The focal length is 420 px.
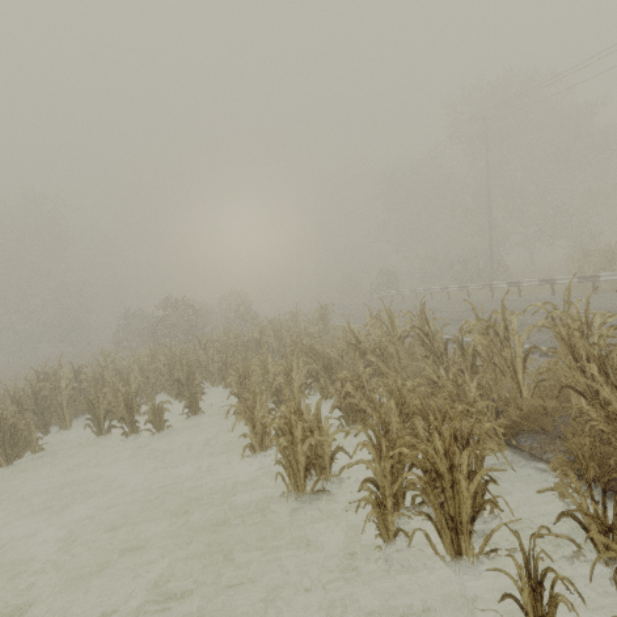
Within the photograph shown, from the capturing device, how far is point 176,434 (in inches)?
442

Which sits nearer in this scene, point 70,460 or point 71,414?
point 70,460

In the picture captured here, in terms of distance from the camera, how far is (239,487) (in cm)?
759

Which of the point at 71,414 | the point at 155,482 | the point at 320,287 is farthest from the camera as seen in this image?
the point at 320,287

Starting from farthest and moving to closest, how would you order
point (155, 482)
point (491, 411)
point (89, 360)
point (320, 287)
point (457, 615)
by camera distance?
point (320, 287), point (89, 360), point (155, 482), point (491, 411), point (457, 615)

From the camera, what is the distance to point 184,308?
91.2 feet

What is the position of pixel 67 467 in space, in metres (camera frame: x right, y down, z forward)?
(-5.90, 3.91, 9.87)

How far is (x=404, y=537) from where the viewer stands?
5096 millimetres

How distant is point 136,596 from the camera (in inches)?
199

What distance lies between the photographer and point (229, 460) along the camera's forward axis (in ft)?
29.6

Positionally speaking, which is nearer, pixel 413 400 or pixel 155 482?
pixel 413 400

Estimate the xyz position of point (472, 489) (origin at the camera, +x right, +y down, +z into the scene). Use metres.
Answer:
(1.55, 1.73, 3.96)

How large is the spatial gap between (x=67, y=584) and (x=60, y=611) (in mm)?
561

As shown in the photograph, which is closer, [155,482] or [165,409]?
[155,482]

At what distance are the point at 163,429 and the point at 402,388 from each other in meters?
6.65

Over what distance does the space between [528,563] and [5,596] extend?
6.66m

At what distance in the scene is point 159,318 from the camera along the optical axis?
28905mm

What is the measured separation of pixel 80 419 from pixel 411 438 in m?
12.4

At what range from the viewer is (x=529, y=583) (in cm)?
313
